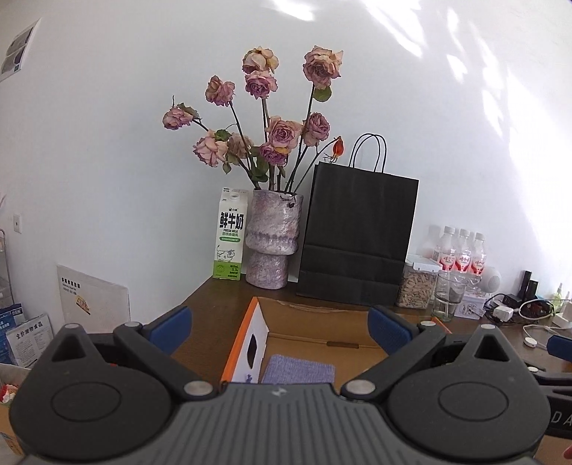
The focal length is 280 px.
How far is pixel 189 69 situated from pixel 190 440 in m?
0.926

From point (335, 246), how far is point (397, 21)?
0.753 metres

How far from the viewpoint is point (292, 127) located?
530 mm

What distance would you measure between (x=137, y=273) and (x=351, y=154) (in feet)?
2.541

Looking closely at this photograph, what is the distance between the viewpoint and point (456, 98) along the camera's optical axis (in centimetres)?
66.3

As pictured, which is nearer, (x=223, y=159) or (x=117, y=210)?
(x=223, y=159)

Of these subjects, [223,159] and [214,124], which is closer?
[223,159]

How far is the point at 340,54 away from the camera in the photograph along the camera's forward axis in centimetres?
43.1

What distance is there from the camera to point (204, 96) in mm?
736

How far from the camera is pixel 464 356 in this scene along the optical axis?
2.63 inches

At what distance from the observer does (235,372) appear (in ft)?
0.856

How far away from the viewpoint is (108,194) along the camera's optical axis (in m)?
0.813

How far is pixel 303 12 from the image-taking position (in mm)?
666

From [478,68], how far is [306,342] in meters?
0.981

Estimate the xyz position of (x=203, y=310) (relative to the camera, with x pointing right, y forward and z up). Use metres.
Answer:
(-0.163, 0.514, -0.154)

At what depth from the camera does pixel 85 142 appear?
0.794m

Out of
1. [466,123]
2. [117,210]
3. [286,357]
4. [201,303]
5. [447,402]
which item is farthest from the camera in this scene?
[117,210]

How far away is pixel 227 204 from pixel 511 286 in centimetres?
97.7

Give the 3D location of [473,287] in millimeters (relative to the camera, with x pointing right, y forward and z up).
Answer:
(566, 682, -163)

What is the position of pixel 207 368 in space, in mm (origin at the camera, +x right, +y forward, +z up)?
(-110, 346, -191)

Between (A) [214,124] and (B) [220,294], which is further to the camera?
(A) [214,124]

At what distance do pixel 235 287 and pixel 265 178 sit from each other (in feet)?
0.893

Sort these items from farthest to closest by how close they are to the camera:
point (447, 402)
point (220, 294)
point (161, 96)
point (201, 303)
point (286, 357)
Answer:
point (161, 96)
point (220, 294)
point (201, 303)
point (286, 357)
point (447, 402)
